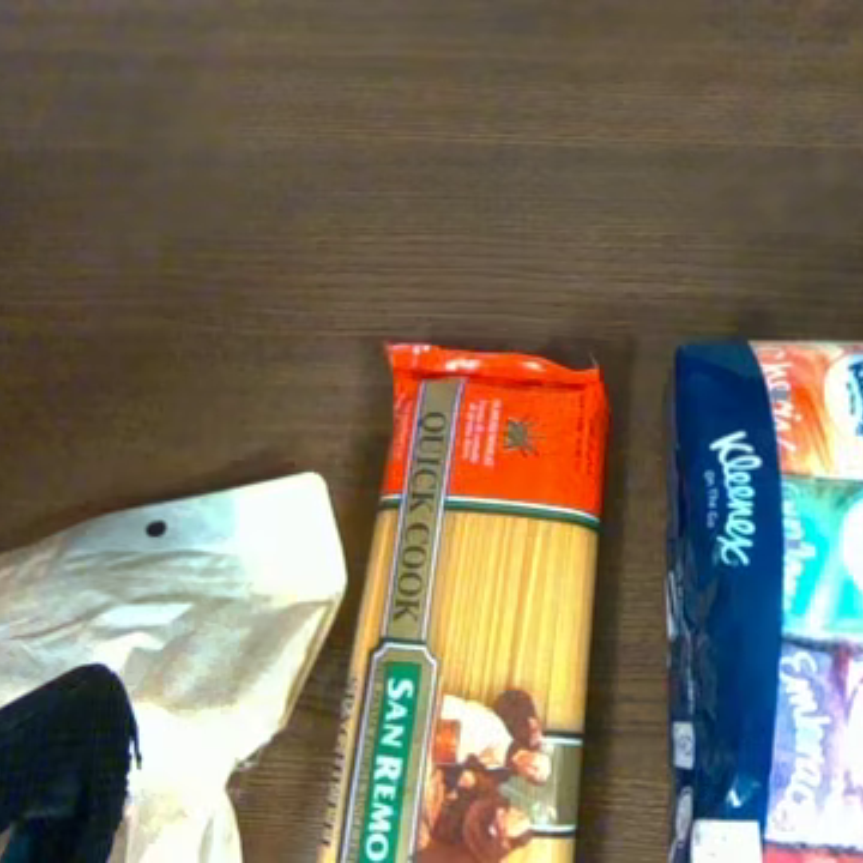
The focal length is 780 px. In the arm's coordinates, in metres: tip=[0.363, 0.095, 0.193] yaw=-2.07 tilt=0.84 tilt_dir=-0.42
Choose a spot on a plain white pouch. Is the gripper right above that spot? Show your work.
Plain white pouch: pixel (142, 610)
Spot straight below the gripper: (587, 734)
Error right in the picture: about -0.160 m
Error up in the picture: about 0.039 m
Picture right, in the arm's axes = (cos(yaw), sin(yaw)) = (cos(-2.07), sin(-2.07)) = (-0.479, -0.878)
Picture up, in the arm's axes = (-sin(yaw), cos(yaw)) = (0.878, -0.479)
Move = error right * picture right + error up * picture up = -0.160 * (-0.479, -0.878) + 0.039 * (0.878, -0.479) = (0.111, 0.122) m
Goal = tip + move = (0.363, 0.095) + (0.111, 0.122) = (0.474, 0.217) m
Length of the move = sqrt(0.111^2 + 0.122^2) = 0.165 m
Lined up (within 0.02 m)? 0.165 >= 0.02, so no
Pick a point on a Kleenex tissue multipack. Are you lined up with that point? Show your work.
Kleenex tissue multipack: pixel (787, 602)
Spot straight below the gripper: (587, 734)
Error right in the picture: about 0.061 m
Error up in the picture: about 0.037 m
Picture right, in the arm's axes = (cos(yaw), sin(yaw)) = (cos(-2.07), sin(-2.07)) = (-0.479, -0.878)
Picture up, in the arm's axes = (-sin(yaw), cos(yaw)) = (0.878, -0.479)
Move = error right * picture right + error up * picture up = 0.061 * (-0.479, -0.878) + 0.037 * (0.878, -0.479) = (0.003, -0.071) m
Goal = tip + move = (0.363, 0.095) + (0.003, -0.071) = (0.366, 0.024) m
Length of the move = sqrt(0.003^2 + (-0.071)^2) = 0.071 m
Lined up (within 0.02 m)? 0.071 >= 0.02, so no
